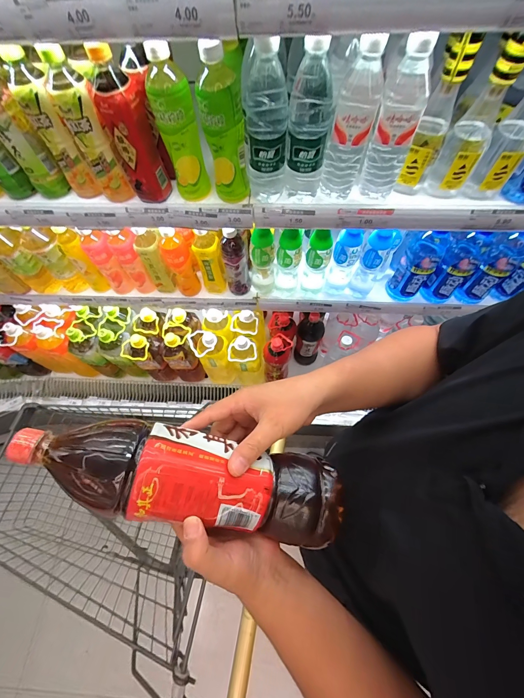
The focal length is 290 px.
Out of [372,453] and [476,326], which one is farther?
[372,453]

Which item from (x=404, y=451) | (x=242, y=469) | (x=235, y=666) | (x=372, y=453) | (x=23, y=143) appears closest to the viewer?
(x=242, y=469)

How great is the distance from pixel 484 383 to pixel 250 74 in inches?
19.59

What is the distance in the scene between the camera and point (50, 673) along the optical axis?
112.8 centimetres

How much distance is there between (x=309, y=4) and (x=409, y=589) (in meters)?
0.585

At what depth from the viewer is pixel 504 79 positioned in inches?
15.57

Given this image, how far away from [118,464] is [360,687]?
304mm

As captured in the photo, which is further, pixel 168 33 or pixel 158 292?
pixel 158 292

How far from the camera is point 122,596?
0.730m

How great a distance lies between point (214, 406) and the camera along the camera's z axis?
323mm

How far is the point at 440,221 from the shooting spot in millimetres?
548

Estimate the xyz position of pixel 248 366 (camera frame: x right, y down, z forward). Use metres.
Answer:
(-0.047, 0.059, 0.977)

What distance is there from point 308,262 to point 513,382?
53.4 cm

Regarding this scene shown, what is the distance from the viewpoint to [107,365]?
3.488 feet

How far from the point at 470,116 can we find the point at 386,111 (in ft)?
0.598

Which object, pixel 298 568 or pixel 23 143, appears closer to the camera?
pixel 298 568

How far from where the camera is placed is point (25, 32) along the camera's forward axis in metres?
0.338

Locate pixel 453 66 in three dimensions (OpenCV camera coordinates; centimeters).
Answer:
(26.3, -38.8, 39.7)

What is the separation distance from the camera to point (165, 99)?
1.361ft

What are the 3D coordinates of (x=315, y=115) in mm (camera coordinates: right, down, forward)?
(78, -342, 425)

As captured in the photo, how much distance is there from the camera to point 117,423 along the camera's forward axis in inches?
11.32

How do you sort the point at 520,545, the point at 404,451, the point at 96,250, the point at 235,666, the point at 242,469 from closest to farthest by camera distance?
the point at 520,545
the point at 242,469
the point at 404,451
the point at 235,666
the point at 96,250

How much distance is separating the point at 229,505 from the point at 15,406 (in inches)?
51.86
